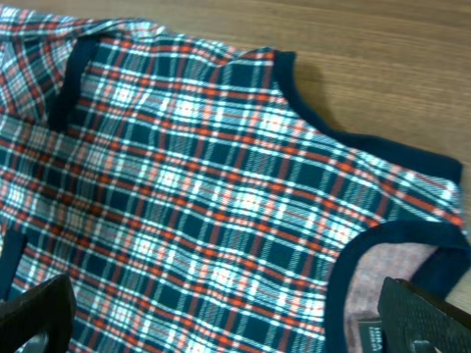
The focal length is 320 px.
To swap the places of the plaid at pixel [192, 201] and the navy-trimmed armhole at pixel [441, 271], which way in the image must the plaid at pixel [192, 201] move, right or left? Right
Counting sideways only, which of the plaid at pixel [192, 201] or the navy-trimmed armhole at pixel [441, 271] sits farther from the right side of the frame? The plaid
